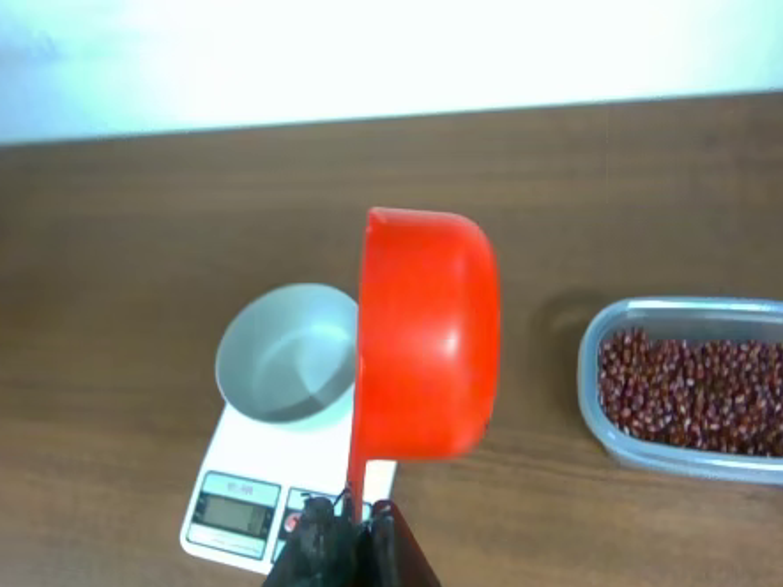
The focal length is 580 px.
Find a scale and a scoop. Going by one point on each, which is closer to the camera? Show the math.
Scale: at (278, 457), depth ≈ 44.9 cm
Scoop: at (458, 370), depth ≈ 9.6 cm
Compare the depths: 9.6 < 44.9
Answer: scoop
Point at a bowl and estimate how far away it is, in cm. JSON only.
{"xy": [674, 317], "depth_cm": 39.4}
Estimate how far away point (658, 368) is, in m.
0.389
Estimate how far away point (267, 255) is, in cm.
61.2
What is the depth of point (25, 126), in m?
0.844
